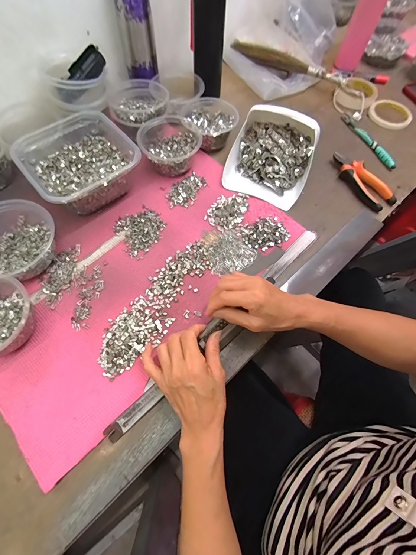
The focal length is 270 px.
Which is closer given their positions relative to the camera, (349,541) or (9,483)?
(349,541)

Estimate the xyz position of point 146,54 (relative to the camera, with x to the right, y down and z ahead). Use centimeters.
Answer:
(-12.8, -46.6, 56.0)

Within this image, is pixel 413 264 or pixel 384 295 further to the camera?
pixel 413 264

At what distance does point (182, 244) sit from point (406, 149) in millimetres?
557

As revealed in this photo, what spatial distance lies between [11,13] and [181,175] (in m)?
0.362

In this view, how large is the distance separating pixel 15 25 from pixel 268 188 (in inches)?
19.97

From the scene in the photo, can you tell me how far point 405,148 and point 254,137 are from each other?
35.7cm

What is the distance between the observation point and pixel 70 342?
0.385m

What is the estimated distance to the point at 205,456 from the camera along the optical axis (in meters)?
0.303

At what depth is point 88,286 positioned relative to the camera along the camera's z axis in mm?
420

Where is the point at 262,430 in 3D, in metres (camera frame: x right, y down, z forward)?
(0.109, 0.306, 0.535)

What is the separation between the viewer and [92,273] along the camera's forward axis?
43.1 cm

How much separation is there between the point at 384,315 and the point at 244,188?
324 millimetres

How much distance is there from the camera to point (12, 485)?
319 mm

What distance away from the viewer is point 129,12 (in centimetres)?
49.7

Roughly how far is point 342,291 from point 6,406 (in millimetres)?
667

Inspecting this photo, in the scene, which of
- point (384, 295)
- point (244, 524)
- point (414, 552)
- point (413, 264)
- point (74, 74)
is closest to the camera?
point (414, 552)

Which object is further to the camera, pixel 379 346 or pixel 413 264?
pixel 413 264

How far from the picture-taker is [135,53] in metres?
0.557

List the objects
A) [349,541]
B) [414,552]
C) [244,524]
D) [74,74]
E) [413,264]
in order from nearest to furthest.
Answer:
[414,552] → [349,541] → [244,524] → [74,74] → [413,264]

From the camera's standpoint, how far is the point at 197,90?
60.0 centimetres

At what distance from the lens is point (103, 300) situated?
413 mm

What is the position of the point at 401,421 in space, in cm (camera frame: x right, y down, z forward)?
(35.8, 26.7, 49.6)
